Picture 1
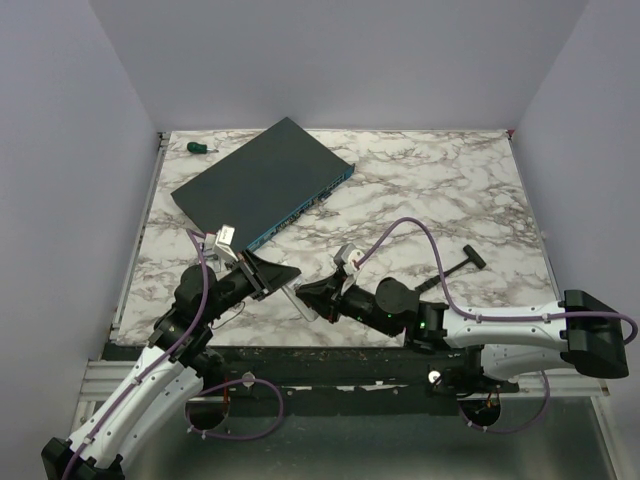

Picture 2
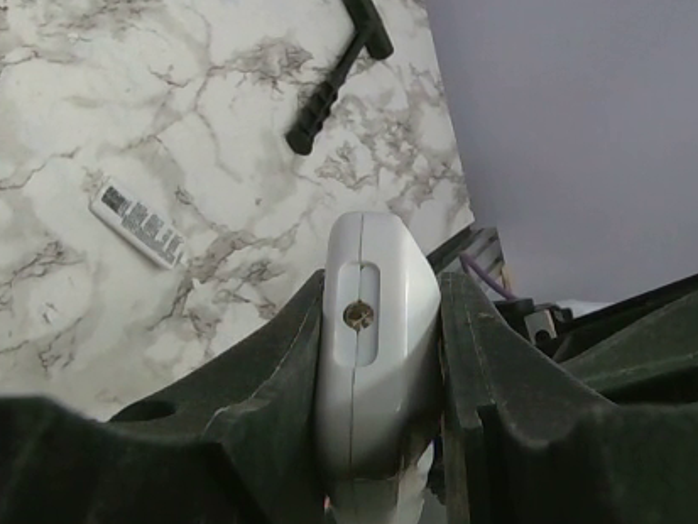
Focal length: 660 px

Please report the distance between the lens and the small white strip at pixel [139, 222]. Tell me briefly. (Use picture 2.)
Approximately 0.349 meters.

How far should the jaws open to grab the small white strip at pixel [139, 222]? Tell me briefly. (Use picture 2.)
0.022 meters, roughly.

